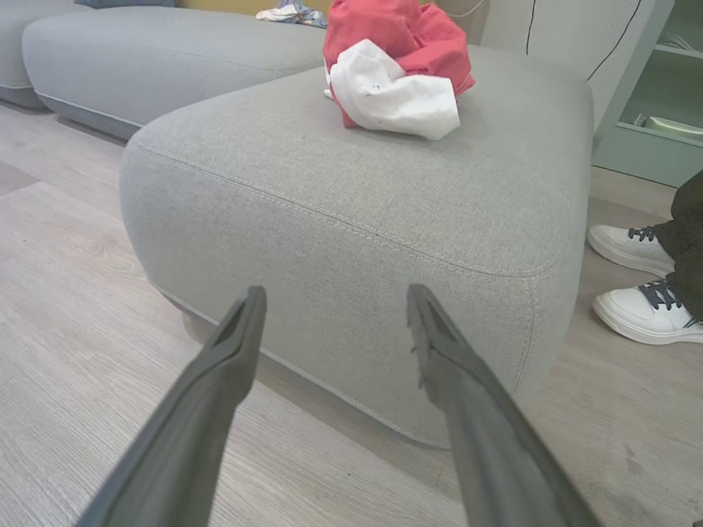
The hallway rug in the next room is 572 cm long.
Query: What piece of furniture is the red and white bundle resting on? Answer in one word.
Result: Sofa
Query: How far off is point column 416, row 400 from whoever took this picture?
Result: Roughly 35.7 centimetres
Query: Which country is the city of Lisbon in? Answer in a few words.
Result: Portugal
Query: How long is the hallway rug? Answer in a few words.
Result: 572 cm
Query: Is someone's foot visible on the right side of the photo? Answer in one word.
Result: Yes
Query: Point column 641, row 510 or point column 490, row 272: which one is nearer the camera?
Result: Point column 490, row 272
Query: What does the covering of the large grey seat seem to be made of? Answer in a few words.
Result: Woven fabric
